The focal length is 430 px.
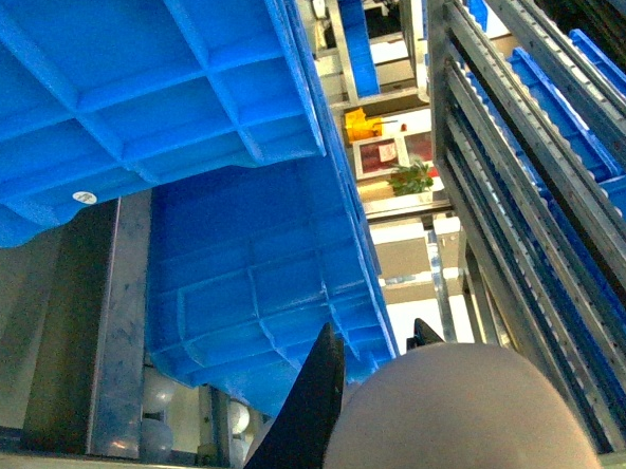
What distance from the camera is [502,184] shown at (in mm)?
987

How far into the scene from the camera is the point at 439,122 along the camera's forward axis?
1.17 metres

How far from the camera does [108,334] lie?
24.0 centimetres

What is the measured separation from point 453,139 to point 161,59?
119.5cm

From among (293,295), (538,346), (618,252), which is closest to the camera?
(293,295)

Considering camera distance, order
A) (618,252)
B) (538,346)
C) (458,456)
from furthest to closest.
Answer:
(538,346)
(618,252)
(458,456)

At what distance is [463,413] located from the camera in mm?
66

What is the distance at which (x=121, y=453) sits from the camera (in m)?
0.27

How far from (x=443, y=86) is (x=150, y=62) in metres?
1.06

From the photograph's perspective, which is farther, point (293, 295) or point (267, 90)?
point (293, 295)

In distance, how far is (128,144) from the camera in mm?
161

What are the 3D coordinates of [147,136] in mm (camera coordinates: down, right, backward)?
(-36, -61, -160)

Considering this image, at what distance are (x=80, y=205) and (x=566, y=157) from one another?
0.66m

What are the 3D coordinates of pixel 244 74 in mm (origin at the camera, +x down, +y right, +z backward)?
(-53, -22, -143)

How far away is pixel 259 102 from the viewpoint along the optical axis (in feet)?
0.50

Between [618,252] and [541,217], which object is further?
[541,217]

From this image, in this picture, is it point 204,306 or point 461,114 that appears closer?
point 204,306

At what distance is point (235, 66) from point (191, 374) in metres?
0.24

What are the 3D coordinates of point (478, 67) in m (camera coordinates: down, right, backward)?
(-0.349, 0.344, -0.872)

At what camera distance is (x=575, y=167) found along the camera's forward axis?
24.35 inches

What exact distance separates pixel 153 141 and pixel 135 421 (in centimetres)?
22.9

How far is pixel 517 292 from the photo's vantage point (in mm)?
1016

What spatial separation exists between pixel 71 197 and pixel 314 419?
15.8 centimetres
